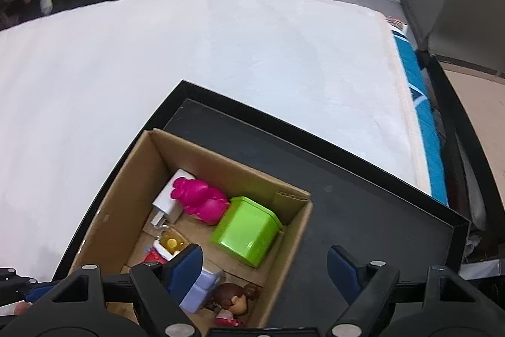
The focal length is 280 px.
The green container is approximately five centimetres in width.
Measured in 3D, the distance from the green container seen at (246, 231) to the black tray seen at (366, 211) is sixteen centimetres.
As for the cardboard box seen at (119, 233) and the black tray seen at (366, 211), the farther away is the black tray.
